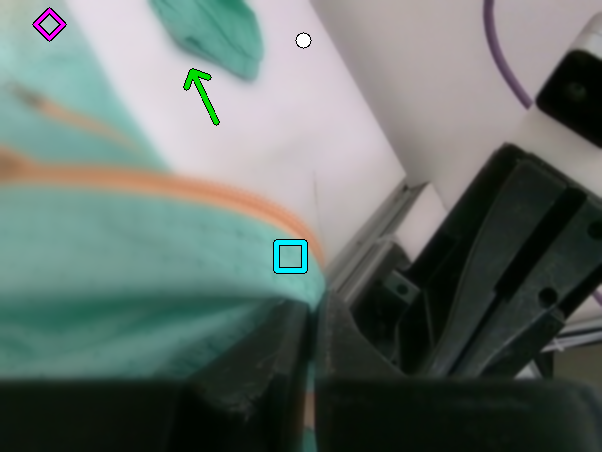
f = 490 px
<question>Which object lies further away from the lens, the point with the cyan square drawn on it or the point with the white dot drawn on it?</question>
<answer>The point with the white dot drawn on it.</answer>
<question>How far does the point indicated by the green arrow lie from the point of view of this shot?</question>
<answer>About 44.7 centimeters.</answer>
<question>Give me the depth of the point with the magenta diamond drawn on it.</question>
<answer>About 34.1 centimeters.</answer>
